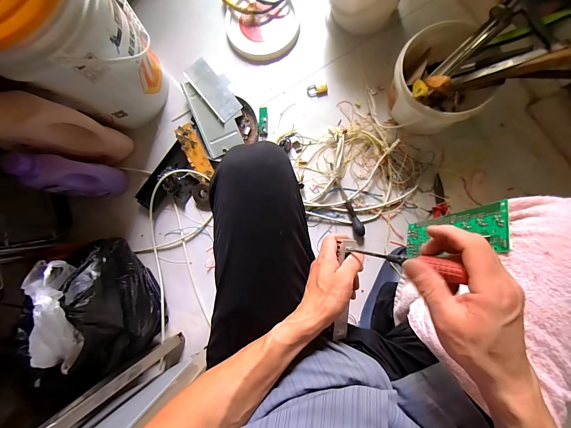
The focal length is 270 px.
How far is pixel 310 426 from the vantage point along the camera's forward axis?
25.6 centimetres

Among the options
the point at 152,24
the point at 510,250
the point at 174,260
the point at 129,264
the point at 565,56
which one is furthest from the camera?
the point at 152,24

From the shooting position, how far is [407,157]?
2.400 ft

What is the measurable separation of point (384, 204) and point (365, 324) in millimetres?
319

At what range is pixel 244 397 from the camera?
320 millimetres

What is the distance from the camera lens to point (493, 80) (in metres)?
0.589

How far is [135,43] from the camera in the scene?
66.2cm

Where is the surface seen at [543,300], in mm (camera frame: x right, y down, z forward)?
(293, 98, 306)

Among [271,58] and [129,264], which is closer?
[129,264]

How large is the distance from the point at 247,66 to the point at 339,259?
26.75 inches

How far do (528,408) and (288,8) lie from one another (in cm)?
98.8

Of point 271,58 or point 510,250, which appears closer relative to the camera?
point 510,250

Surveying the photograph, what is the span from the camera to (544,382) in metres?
0.296

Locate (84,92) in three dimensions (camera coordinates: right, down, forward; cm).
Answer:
(-46.8, -28.1, 62.7)

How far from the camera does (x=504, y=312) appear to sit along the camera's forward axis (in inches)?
8.59

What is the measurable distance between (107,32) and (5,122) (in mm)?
285

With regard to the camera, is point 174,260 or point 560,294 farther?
point 174,260

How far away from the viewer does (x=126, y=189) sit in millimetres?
817

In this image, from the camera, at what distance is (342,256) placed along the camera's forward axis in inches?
15.83

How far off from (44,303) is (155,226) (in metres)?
0.365

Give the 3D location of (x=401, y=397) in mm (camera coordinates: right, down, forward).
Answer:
(138, 218, 321)

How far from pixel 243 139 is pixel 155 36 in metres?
0.472

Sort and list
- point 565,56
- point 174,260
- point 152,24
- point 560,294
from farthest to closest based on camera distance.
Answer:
point 152,24 → point 174,260 → point 565,56 → point 560,294
